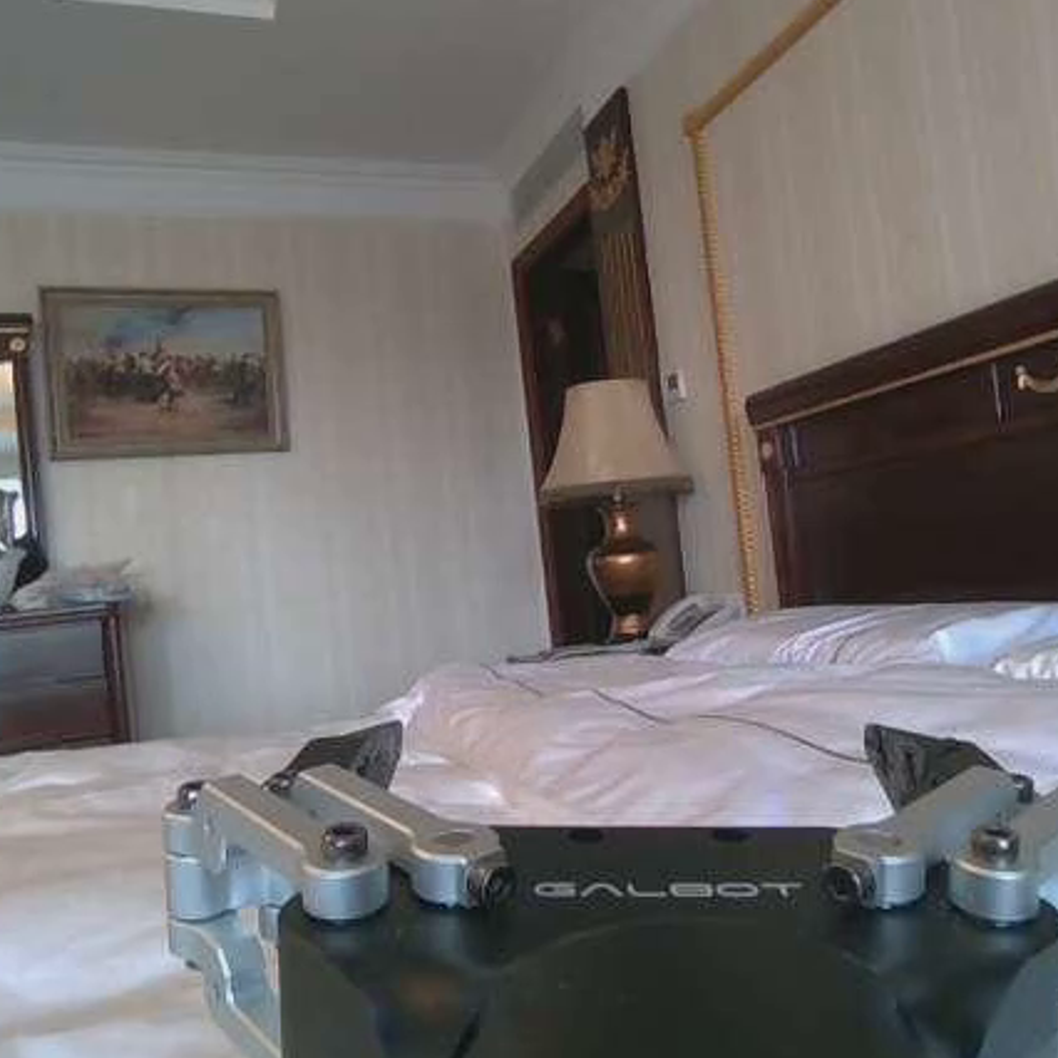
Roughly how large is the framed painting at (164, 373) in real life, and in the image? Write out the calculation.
Real size ≈ 59.9 cm
Endpoints: (161, 292), (167, 453)
Size in the image = √((167 - 161)² + (453 - 292)²) = 161 px
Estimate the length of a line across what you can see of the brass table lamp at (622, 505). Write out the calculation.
Real size ≈ 60.0 cm
Endpoints: (569, 388), (657, 580)
Size in the image = √((657 - 569)² + (580 - 388)²) = 211 px
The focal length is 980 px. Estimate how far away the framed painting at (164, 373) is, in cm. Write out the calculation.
Distance = focal length · real size / size in the image = 980 · 59.9 / 161 = 364.6 cm
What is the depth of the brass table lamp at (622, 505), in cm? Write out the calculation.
Distance = focal length · real size / size in the image = 980 · 60.0 / 211 = 278.7 cm
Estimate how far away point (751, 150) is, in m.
2.405
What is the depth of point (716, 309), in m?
2.597
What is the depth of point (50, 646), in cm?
290.9
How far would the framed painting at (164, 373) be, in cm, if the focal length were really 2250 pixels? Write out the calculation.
Distance = focal length · real size / size in the image = 2250 · 59.9 / 161 = 837.1 cm
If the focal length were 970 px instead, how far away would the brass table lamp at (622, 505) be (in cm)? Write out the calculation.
Distance = focal length · real size / size in the image = 970 · 60.0 / 211 = 275.8 cm
